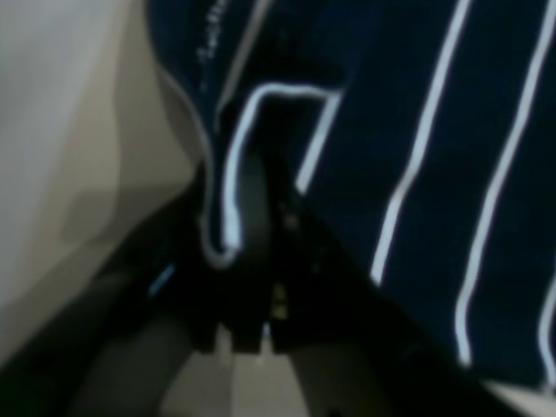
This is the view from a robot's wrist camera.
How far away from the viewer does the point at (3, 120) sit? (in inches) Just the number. 4.1
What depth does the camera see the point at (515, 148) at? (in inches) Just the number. 5.9
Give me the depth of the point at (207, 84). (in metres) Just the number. 0.114
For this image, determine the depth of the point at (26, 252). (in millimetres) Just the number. 105
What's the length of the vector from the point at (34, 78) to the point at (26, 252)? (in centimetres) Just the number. 4.1
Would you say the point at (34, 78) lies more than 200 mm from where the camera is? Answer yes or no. No.
